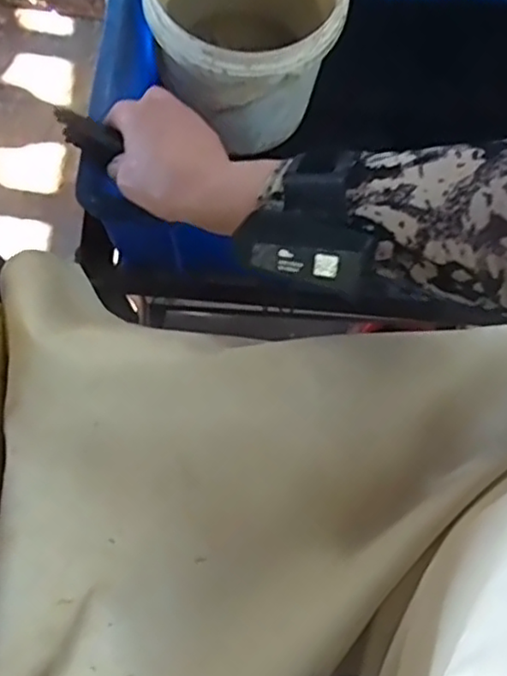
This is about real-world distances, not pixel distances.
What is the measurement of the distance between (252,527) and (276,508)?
0.017m

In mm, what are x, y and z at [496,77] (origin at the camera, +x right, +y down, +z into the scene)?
(247, -264, 709)

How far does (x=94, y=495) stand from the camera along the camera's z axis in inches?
14.87

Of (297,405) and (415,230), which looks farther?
(297,405)

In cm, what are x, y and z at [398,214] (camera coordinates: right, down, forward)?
(7.3, -6.2, 34.4)

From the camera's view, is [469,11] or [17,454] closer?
[17,454]

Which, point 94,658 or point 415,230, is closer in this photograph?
point 415,230

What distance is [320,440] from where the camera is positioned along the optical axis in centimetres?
38.0

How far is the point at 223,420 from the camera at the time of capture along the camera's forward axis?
38.1 centimetres

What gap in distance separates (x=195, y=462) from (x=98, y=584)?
3.90 inches

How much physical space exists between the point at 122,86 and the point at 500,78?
0.393 m

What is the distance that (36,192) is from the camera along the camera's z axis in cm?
137.1

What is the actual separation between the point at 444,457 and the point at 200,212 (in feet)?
0.665

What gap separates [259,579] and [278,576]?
0.011m

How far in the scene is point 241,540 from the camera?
37.5 centimetres

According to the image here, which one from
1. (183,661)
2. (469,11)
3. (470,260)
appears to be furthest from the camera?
(469,11)

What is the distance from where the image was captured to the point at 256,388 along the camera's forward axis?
383 millimetres

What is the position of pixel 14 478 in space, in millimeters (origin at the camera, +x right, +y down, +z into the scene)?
(-138, 81, 375)

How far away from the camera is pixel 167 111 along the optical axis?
1.448ft

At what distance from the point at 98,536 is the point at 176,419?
85 millimetres

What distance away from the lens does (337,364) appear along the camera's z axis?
38.6 centimetres

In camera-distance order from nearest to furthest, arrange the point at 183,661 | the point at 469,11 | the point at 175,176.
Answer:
the point at 183,661 → the point at 175,176 → the point at 469,11

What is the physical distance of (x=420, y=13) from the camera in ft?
2.261
